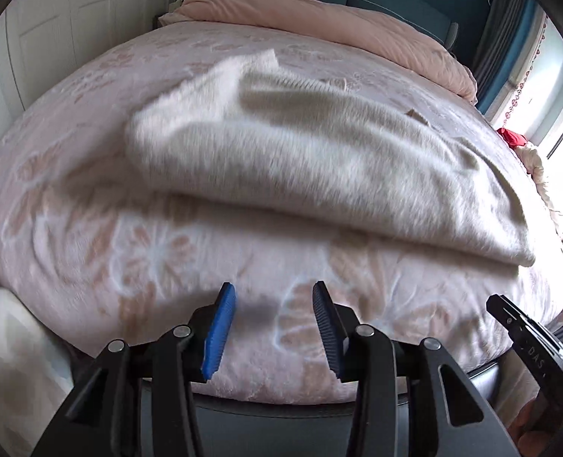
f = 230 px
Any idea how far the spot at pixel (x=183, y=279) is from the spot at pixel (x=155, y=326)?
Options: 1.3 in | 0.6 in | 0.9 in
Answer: 1.3 in
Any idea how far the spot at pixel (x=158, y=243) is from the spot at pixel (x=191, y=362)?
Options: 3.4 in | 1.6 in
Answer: 3.4 in
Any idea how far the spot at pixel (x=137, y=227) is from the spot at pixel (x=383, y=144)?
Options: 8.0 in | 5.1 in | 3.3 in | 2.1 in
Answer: 8.0 in
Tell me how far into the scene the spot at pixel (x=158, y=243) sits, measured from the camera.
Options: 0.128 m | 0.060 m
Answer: 0.128 m
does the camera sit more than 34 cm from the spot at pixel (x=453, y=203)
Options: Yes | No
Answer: No
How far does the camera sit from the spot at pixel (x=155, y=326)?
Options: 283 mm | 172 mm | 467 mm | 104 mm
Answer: 104 mm
